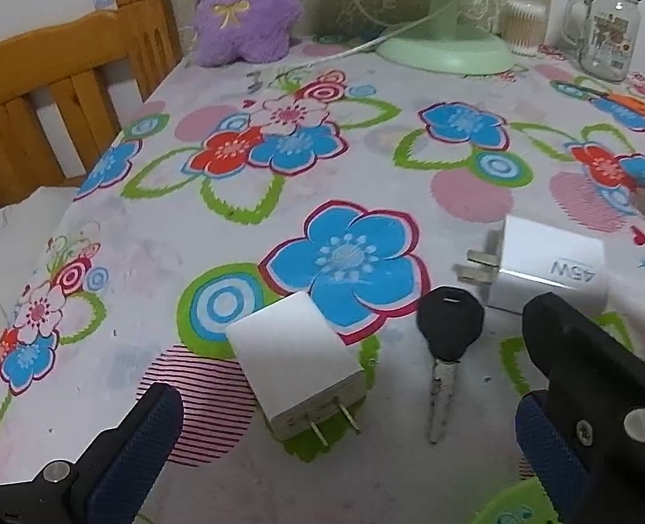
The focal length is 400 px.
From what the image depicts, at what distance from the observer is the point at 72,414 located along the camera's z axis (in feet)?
0.51

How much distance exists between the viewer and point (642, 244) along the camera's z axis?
0.652 feet

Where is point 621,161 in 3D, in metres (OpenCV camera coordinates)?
(0.249, -0.087, 0.262)

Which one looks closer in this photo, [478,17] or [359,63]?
[359,63]

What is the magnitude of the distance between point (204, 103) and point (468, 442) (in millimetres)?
366

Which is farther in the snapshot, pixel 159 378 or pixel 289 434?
pixel 159 378

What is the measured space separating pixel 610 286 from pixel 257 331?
0.608ft

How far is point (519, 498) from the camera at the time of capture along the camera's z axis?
0.11 m

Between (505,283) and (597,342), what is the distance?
109 millimetres

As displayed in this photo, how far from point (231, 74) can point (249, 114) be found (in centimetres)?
12.3

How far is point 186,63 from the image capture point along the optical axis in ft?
1.55

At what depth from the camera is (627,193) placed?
9.21 inches

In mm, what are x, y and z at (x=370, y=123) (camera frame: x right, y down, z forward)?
(38, -111, 308)

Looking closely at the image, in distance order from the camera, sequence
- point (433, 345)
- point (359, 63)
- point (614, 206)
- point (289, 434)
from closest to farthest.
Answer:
point (289, 434), point (433, 345), point (614, 206), point (359, 63)

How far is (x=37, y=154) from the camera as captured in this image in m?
0.58

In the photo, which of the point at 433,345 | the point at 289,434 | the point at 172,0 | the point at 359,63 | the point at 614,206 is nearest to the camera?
the point at 289,434

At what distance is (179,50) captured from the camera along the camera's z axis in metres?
0.50

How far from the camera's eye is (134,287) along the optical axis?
0.21 metres

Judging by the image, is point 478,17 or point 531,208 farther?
point 478,17

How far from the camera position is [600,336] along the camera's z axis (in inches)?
2.45

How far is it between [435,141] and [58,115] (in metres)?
0.63

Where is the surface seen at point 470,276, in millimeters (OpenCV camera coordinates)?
(75, 7, 194)

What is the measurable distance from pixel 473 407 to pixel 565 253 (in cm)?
8.6
